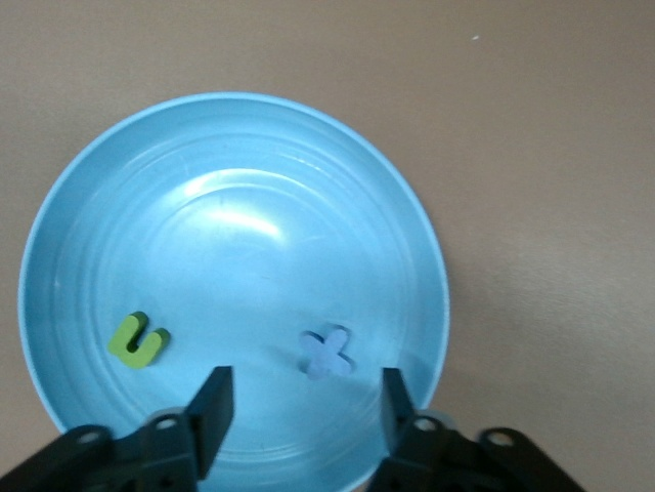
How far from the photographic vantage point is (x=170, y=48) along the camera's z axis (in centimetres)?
20.0

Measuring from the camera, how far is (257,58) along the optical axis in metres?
0.200

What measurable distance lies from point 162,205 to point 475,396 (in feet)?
0.616

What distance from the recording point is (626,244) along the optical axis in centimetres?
19.9

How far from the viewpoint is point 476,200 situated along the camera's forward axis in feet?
0.657

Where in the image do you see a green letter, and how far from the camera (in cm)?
(131,353), 20.0 cm

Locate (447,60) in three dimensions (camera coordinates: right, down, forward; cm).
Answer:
(5.9, -9.5, 19.7)

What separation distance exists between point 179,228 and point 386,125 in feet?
0.382

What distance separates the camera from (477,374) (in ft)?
0.672

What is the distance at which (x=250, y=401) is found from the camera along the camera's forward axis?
8.00 inches

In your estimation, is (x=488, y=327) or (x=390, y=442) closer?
(x=390, y=442)

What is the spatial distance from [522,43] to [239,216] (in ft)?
0.542

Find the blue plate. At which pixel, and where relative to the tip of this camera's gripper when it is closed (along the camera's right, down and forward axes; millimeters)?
(92, 204), offset (-105, -84, 27)

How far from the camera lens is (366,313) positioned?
0.197 meters

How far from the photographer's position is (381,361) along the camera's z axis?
0.195 meters

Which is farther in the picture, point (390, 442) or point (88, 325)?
point (88, 325)

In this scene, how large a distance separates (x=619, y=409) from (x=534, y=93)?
6.60 inches

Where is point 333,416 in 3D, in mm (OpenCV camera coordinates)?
(1, 84, 200)

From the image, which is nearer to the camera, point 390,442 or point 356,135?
point 390,442
